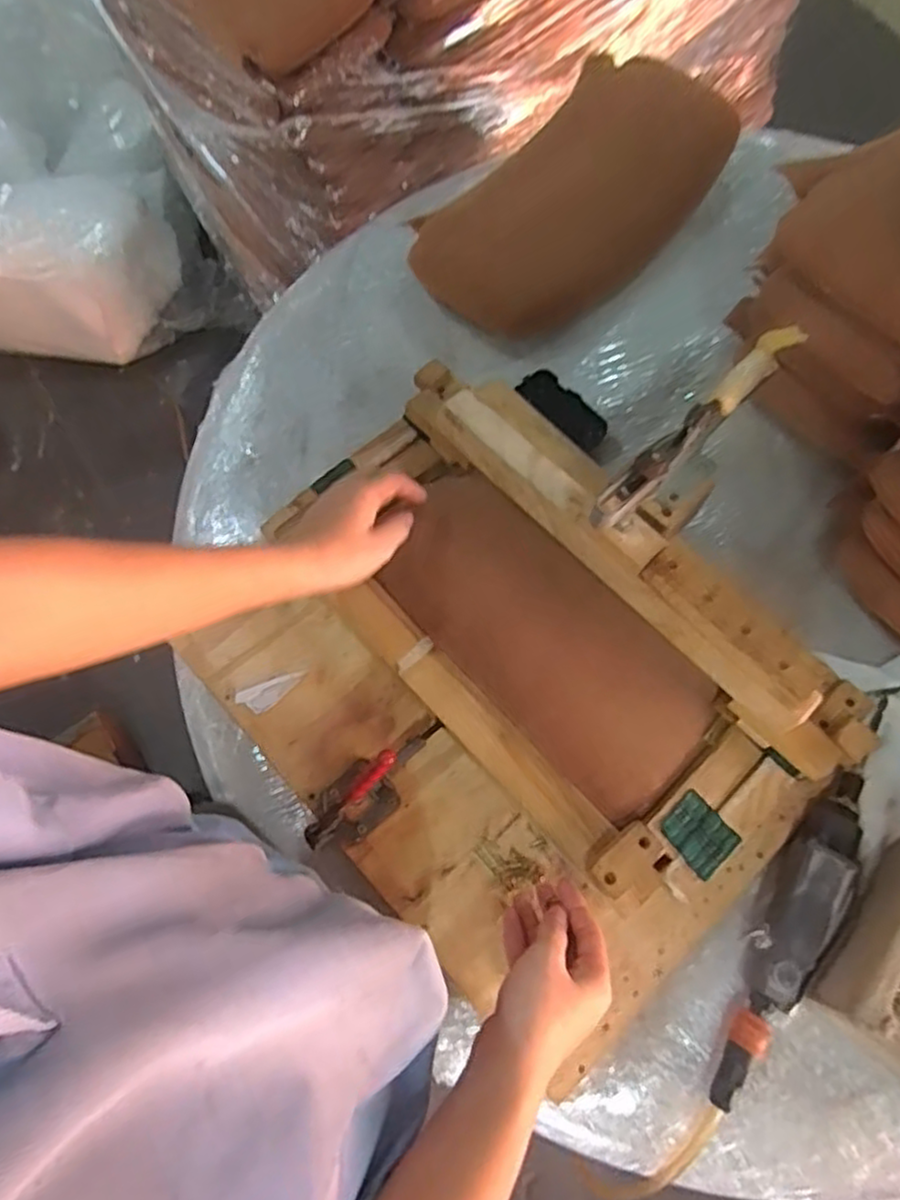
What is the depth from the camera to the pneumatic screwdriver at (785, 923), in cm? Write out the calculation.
Edge pixels: (859, 775), (716, 1107)
True size across the line of sight: about 29.6 cm
Size in pixels = sqrt((859 - 716)^2 + (1107 - 775)^2) = 361 px
Focal length: about 710 px
Distance from the camera = focal length * true size / size in pixels = 710 * 29.6 / 361 = 58.2 cm
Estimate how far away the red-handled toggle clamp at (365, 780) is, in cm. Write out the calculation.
Edge pixels: (307, 844), (443, 728)
True size across the line of sight: about 15.5 cm
Size in pixels = sqrt((443 - 307)^2 + (844 - 728)^2) = 179 px
Distance from the camera = focal length * true size / size in pixels = 710 * 15.5 / 179 = 61.5 cm
